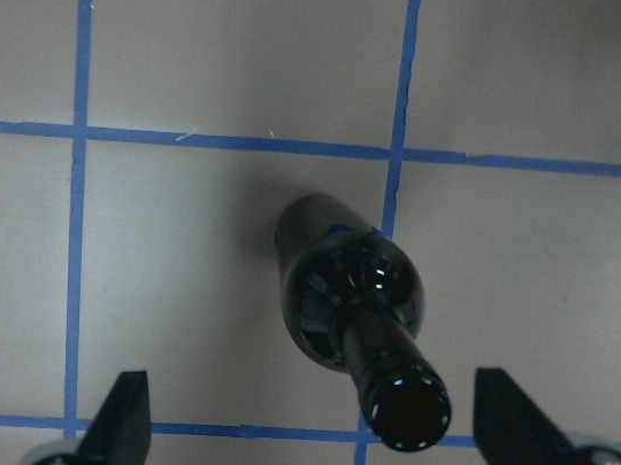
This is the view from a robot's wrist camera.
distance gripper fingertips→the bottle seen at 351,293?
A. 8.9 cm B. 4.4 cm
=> A
